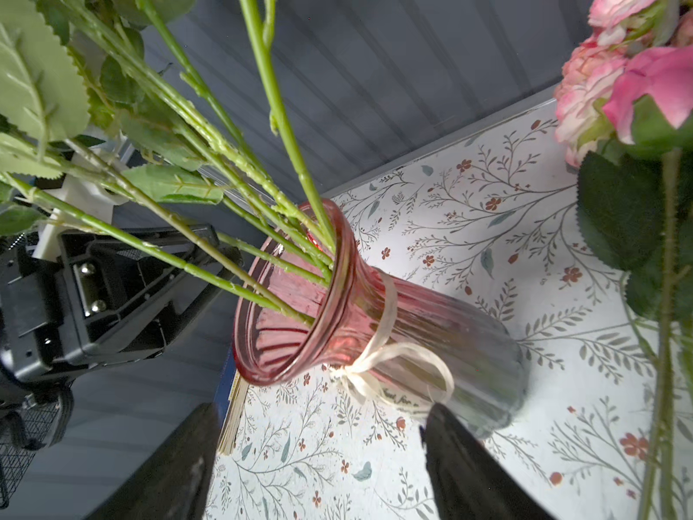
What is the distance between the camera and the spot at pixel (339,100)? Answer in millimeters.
450
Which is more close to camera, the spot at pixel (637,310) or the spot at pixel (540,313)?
spot at pixel (637,310)
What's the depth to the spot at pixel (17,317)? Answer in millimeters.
128
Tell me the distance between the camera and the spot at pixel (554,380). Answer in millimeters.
241
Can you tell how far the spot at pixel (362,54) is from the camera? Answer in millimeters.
379
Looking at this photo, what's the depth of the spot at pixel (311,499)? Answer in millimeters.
350
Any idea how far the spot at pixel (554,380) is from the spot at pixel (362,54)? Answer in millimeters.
391
